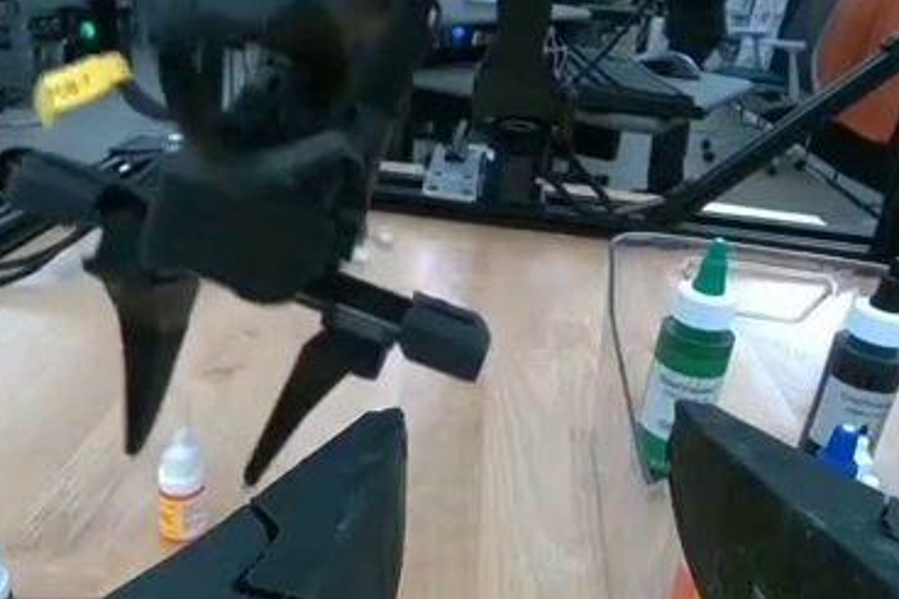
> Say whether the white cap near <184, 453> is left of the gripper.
yes
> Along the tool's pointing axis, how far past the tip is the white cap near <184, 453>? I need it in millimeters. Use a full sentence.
The forward distance from the fingertips along the gripper's pointing direction to the white cap near <184, 453> is 183 millimeters.
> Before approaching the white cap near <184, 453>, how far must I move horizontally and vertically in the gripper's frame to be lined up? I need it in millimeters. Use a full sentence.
The alignment correction needed for the white cap near <184, 453> in the gripper's frame is 123 millimeters left and 119 millimeters down.
